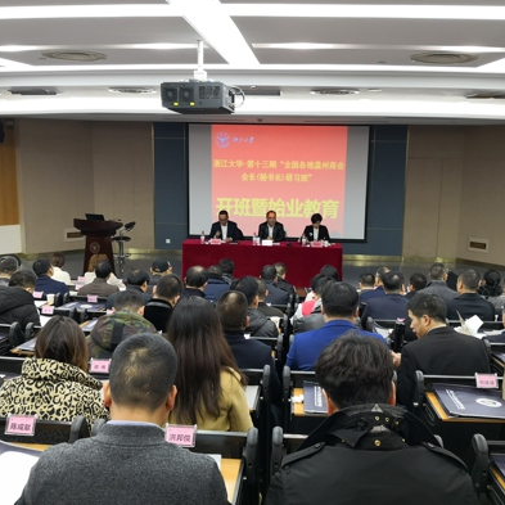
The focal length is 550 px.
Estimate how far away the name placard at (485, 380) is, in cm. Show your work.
Endpoints: (475, 380), (498, 381)
True size ≈ 10.3 cm
Size in the image = sqrt((498 - 475)^2 + (381 - 380)^2) = 23 px
Depth = focal length * true size / size in the image = 550 * 10.3 / 23 = 246.3 cm
